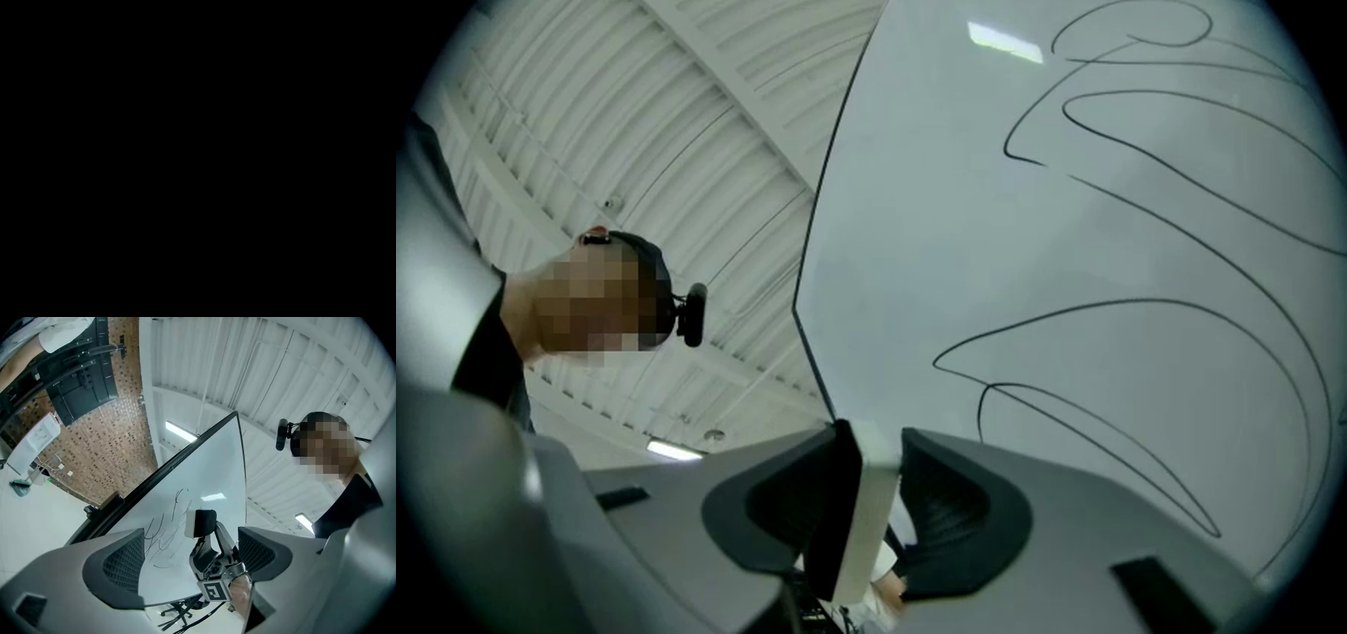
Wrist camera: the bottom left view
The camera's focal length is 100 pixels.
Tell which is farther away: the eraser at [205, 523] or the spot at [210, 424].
the spot at [210, 424]
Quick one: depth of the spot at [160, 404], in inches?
84 in
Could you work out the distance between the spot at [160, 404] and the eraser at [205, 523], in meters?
2.83 m
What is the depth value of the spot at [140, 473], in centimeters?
306 cm
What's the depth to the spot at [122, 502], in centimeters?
14 cm
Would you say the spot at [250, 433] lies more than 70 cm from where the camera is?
yes
